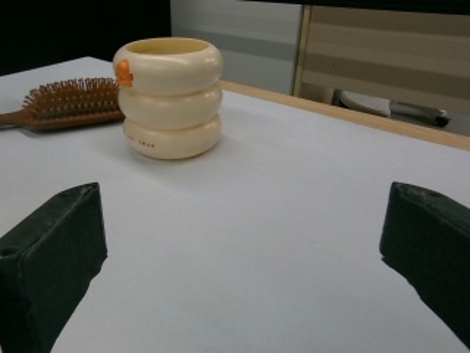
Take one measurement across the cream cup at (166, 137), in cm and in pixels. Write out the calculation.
Physical span ~ 9.0 cm
Edges: (129, 140), (219, 135)
Apparent span = sqrt((219 - 129)**2 + (140 - 135)**2) = 90 px
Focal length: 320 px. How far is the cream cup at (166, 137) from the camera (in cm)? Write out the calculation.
Depth = focal length * physical span / apparent span = 320 * 9.0 / 90 = 32.0 cm
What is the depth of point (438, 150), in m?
0.332
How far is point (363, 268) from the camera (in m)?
0.202
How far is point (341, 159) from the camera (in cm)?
31.7
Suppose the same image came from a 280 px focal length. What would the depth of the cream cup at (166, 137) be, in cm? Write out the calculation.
Depth = focal length * physical span / apparent span = 280 * 9.0 / 90 = 28.0 cm
